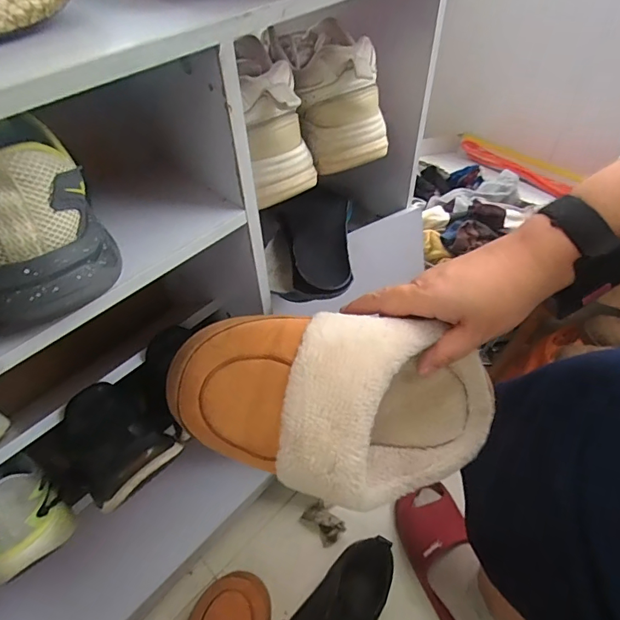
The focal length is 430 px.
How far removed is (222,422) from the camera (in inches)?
12.48

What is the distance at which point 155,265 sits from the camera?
0.309m

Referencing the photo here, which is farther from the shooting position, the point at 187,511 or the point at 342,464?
the point at 187,511

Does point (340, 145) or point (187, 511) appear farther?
point (187, 511)

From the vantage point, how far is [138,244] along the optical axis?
0.317m

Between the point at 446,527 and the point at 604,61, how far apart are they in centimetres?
101.0

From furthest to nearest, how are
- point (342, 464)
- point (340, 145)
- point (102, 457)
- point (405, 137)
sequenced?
1. point (405, 137)
2. point (102, 457)
3. point (340, 145)
4. point (342, 464)

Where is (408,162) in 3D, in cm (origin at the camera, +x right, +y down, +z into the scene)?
(12.3, -18.3, 53.8)

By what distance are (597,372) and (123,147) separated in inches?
18.86

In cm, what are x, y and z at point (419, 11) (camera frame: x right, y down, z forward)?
(9.9, -26.9, 39.0)

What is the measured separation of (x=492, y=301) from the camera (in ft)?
0.995

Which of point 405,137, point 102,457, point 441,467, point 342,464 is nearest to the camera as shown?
point 342,464

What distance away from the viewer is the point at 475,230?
0.598 m

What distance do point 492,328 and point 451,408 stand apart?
7.7cm

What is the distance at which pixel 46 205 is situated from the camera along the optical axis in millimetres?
233

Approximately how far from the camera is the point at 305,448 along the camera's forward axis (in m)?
0.294

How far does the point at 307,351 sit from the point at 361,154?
198 mm

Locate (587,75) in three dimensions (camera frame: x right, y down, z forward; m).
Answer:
(0.639, -0.539, 0.996)

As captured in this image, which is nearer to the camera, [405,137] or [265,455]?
[265,455]

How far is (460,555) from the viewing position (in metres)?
0.617

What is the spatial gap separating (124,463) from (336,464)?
250mm

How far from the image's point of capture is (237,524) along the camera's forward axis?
723 millimetres

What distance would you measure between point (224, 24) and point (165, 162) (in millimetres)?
158
